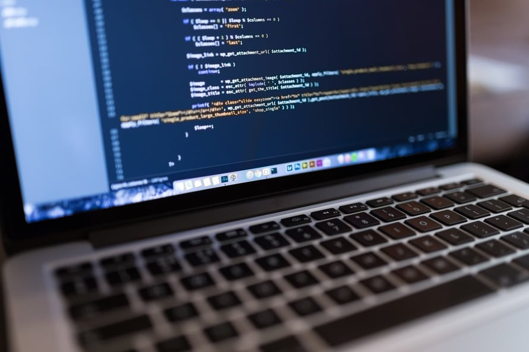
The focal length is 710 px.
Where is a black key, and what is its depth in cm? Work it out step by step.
Position in the image: (400, 310)
Edge pixels: (322, 336), (488, 287)
Apparent size = √((488 − 322)² + (336 − 287)²) = 173 px
True size ≈ 8.5 cm
Distance = focal length × true size / apparent size = 710 × 8.5 / 173 = 34.9 cm
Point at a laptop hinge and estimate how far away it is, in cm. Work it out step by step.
Position in the image: (255, 208)
Edge pixels: (88, 239), (435, 173)
Apparent size = √((435 − 88)² + (239 − 173)²) = 353 px
True size ≈ 21.4 cm
Distance = focal length × true size / apparent size = 710 × 21.4 / 353 = 43.0 cm
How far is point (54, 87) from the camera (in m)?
0.380
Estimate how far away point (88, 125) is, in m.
0.389
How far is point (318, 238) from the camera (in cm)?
40.2
